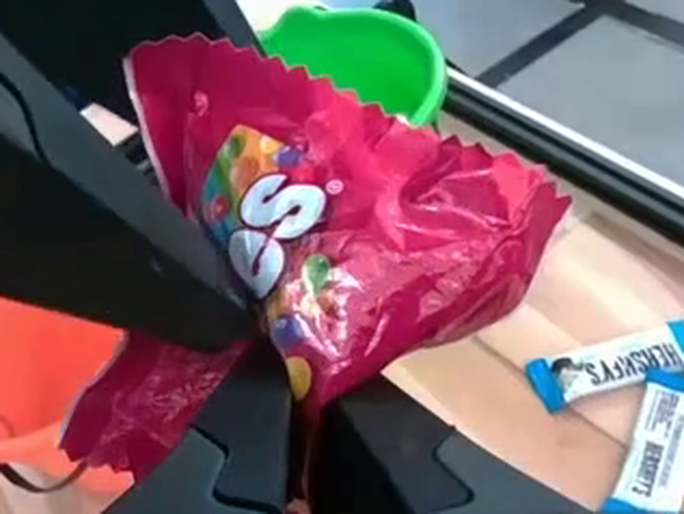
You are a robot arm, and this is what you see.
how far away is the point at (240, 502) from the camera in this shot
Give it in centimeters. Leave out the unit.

6.1

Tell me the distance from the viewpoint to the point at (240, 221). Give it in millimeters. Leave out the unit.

93

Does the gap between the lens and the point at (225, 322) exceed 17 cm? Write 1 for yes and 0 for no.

0

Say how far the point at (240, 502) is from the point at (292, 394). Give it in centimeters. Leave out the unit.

2.6

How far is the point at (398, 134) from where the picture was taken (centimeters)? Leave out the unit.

9.3

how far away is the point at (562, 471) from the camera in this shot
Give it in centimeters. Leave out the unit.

40.5

